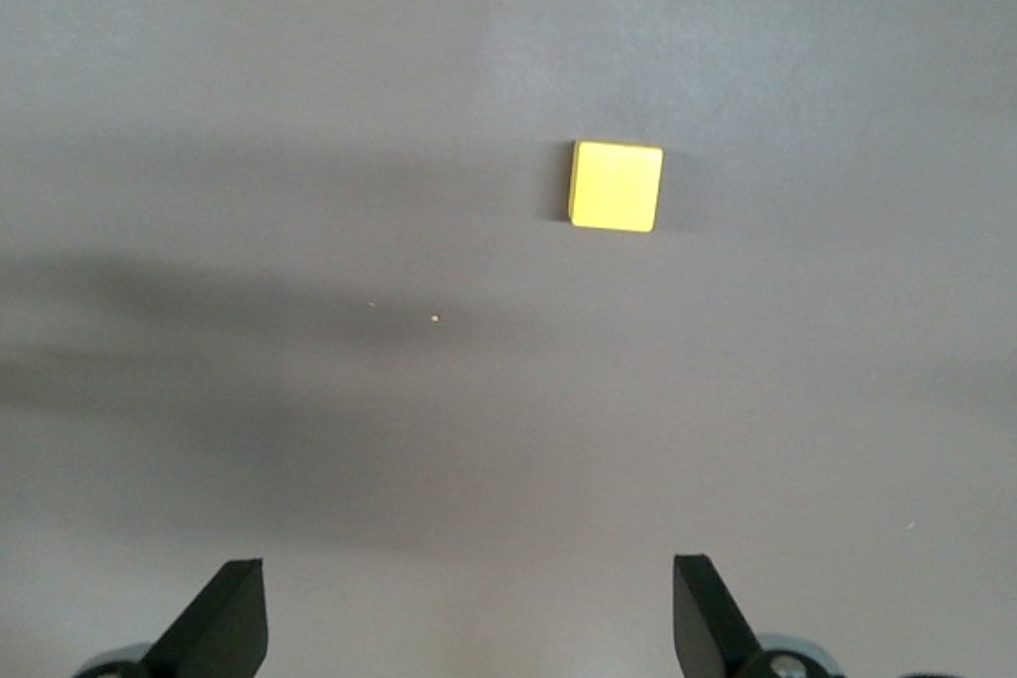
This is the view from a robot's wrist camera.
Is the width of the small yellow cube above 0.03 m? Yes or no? yes
